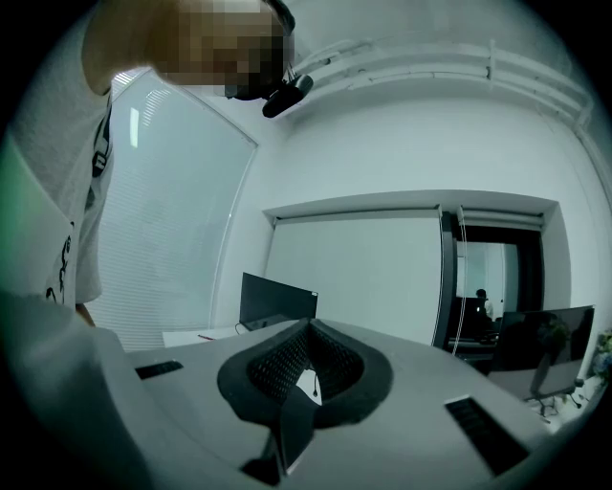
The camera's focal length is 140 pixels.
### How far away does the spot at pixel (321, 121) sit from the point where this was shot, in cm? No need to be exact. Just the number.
134

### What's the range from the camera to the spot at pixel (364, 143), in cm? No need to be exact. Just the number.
95

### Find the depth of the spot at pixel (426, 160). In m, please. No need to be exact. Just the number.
0.67

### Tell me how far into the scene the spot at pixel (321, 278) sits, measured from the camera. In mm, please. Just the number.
1024

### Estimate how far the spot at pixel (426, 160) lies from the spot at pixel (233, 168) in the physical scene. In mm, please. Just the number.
1485

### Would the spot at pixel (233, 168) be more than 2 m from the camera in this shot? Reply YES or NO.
NO

